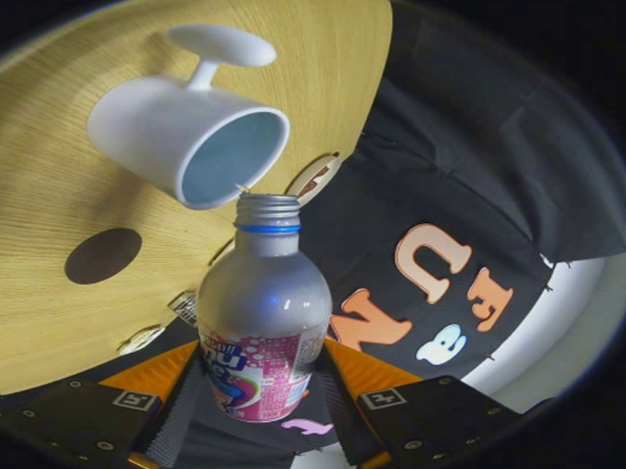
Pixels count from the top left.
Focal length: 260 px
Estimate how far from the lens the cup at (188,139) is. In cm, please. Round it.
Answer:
About 8 cm from the camera.
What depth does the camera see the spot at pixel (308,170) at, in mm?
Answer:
549 mm or so.
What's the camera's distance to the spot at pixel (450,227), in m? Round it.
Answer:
It's 0.88 m away.
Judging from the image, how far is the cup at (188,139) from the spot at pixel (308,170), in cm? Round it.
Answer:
It's about 48 cm.
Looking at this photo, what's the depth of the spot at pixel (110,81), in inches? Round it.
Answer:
Looks like 3 in.
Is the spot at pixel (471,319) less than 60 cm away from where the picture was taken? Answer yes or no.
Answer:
No.
